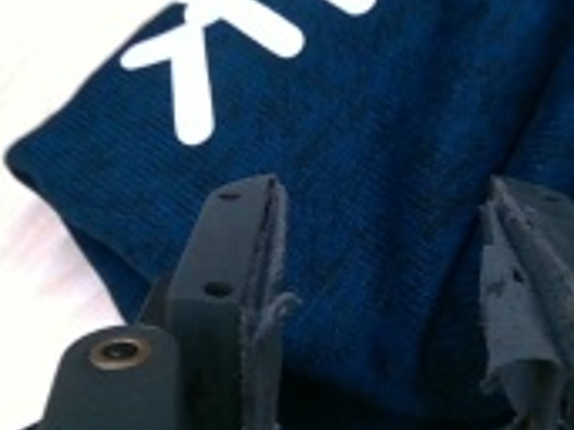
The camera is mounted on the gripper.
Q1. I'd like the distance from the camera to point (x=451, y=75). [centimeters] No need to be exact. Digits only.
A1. 16

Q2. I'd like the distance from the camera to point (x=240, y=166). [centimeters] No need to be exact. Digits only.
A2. 17

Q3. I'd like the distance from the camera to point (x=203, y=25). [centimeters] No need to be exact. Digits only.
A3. 19

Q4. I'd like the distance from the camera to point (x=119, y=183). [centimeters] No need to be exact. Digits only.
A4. 18

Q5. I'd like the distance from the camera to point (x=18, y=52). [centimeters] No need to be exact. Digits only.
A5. 27

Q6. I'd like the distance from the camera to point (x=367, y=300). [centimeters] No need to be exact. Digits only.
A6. 15

